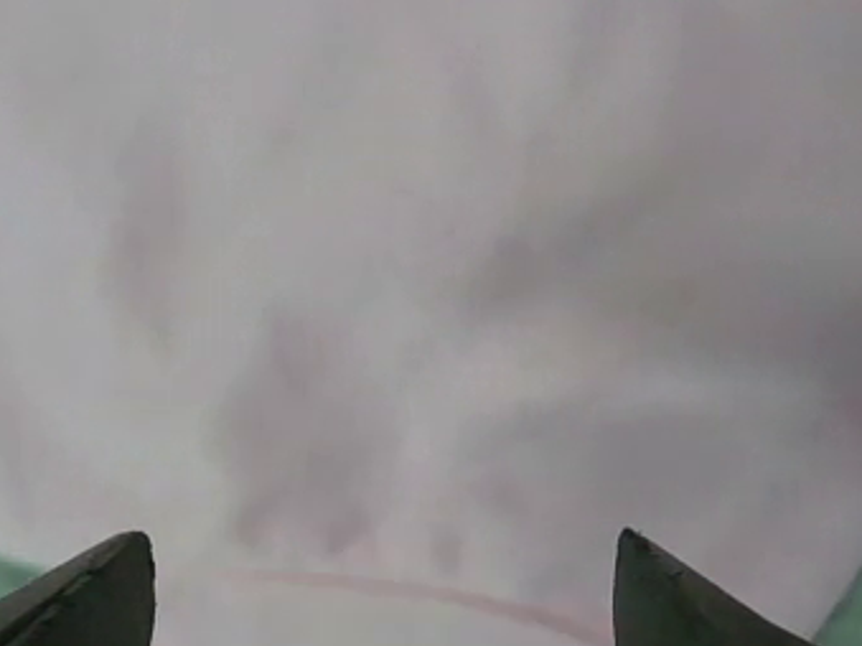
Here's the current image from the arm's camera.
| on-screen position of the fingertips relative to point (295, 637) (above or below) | above |
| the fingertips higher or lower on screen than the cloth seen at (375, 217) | lower |
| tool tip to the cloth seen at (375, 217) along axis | 0.082 m |
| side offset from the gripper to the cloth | left: 0.003 m |
